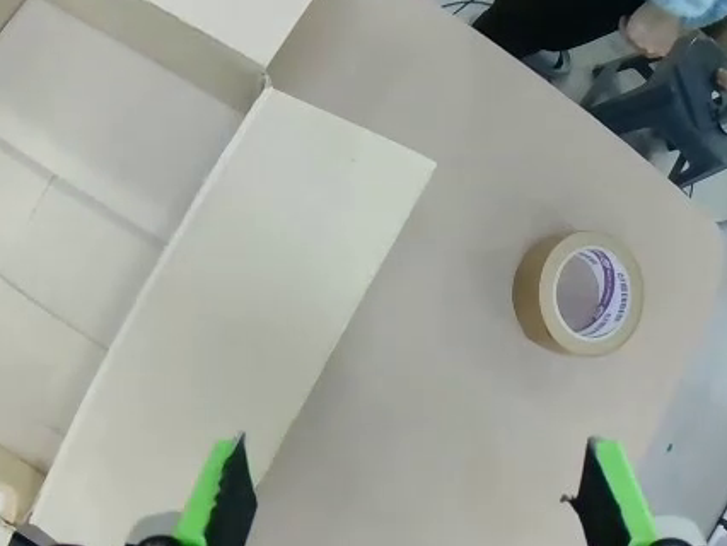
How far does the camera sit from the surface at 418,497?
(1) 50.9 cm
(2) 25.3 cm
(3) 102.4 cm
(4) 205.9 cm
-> (1)
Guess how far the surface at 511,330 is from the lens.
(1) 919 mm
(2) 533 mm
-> (2)
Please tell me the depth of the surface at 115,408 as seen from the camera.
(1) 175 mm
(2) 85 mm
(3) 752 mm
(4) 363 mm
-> (4)
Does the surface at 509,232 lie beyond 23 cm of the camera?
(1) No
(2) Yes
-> (2)
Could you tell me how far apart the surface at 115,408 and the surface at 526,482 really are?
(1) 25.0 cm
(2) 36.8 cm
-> (2)
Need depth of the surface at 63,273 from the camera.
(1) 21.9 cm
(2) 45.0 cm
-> (2)
